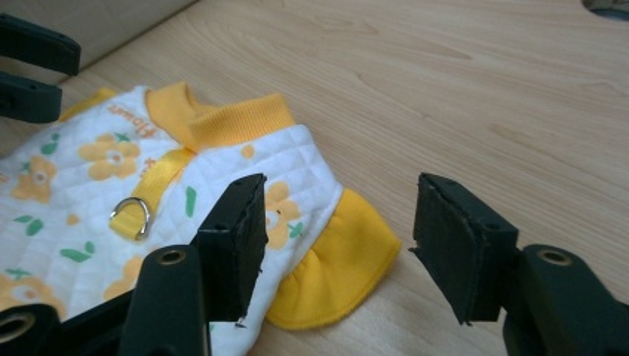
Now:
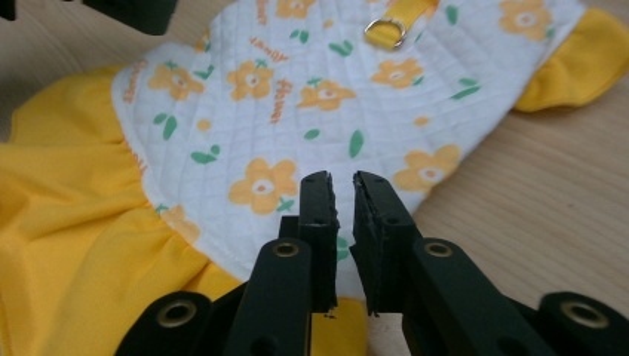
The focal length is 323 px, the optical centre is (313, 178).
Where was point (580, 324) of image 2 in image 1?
on the gripper
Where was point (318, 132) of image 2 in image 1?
hidden
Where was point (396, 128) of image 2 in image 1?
hidden
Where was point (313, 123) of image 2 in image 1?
hidden
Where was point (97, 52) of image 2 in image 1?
out of view
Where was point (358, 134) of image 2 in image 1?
hidden
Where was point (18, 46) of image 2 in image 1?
out of view
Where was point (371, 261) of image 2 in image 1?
on the gripper
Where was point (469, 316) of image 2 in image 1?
on the gripper
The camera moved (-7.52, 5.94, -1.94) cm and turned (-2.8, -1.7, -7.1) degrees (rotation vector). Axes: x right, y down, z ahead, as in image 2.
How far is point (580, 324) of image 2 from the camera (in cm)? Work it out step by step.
Same point in image 1: it moves with the camera, so can't triangulate
Depth ~ 5.3 cm
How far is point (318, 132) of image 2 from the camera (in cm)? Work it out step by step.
Same point in image 1: hidden, so can't triangulate
Depth ~ 15.5 cm
